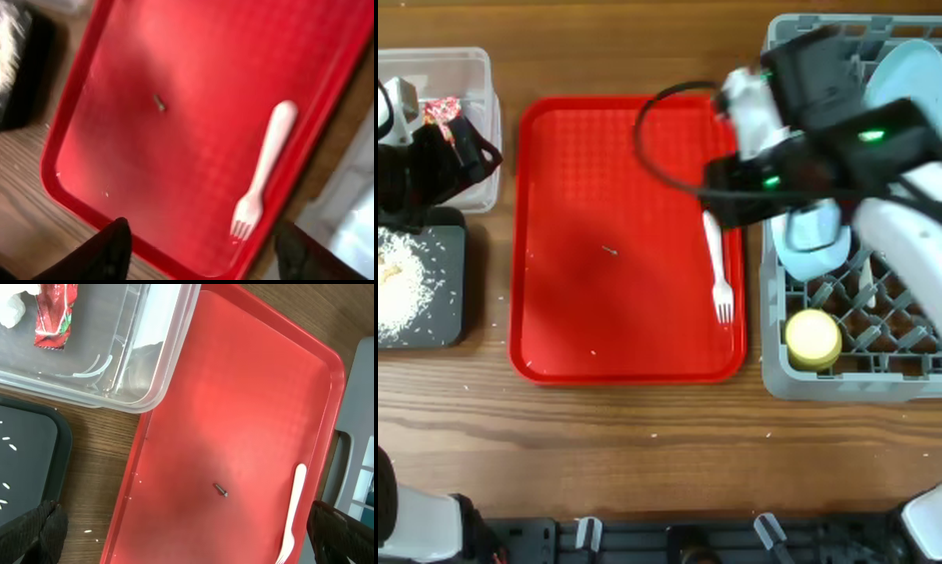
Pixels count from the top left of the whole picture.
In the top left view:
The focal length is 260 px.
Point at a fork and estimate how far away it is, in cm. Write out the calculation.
Position in the image: (265, 172)
Endpoints: (238, 238), (287, 101)
Apparent size = sqrt((287 - 238)**2 + (238 - 101)**2) = 145 px
Actual size ~ 15.8 cm
Depth = focal length * actual size / apparent size = 260 * 15.8 / 145 = 28.3 cm
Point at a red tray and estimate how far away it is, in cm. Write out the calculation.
Position in the image: (150, 184)
Endpoints: (84, 35), (310, 150)
Apparent size = sqrt((310 - 84)**2 + (150 - 35)**2) = 254 px
Actual size ~ 30.2 cm
Depth = focal length * actual size / apparent size = 260 * 30.2 / 254 = 30.9 cm
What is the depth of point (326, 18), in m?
0.261
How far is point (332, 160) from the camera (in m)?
0.264
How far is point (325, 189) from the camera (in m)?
0.265
